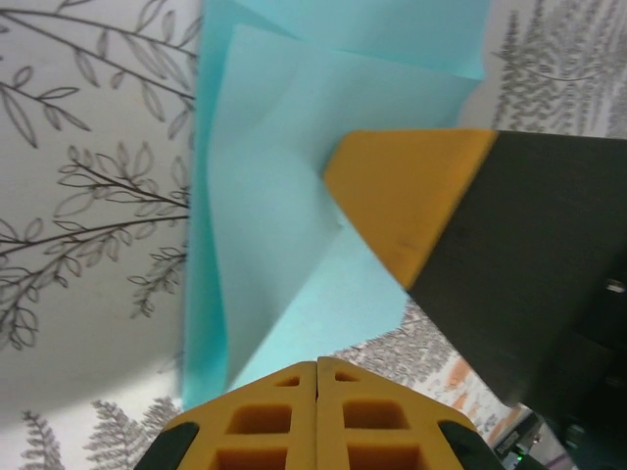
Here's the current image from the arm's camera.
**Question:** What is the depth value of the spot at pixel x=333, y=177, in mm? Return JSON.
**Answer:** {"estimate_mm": 100}

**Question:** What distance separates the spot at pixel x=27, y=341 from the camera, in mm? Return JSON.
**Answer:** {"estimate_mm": 73}

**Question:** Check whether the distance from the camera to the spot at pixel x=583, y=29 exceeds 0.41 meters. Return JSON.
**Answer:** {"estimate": false}

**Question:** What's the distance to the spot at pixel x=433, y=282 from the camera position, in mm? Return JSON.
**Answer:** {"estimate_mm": 78}

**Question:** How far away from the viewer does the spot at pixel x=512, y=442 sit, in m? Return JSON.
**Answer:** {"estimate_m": 0.401}

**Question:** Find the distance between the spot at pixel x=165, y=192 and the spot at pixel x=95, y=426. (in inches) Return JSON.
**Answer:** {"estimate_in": 2.3}

